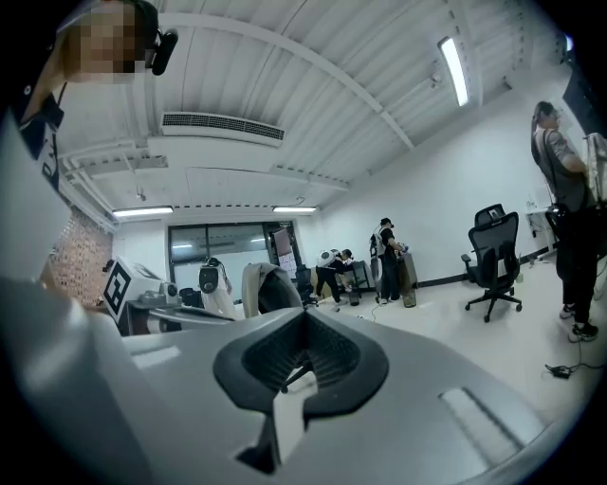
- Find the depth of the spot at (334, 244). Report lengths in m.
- 4.221 meters.
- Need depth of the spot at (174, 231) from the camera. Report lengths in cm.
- Approximately 278.9 centimeters.
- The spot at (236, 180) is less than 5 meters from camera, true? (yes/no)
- Yes.
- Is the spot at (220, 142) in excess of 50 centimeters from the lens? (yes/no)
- Yes.
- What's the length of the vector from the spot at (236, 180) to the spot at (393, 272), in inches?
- About 131.6 inches.
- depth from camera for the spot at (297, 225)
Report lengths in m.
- That's 4.388 meters.
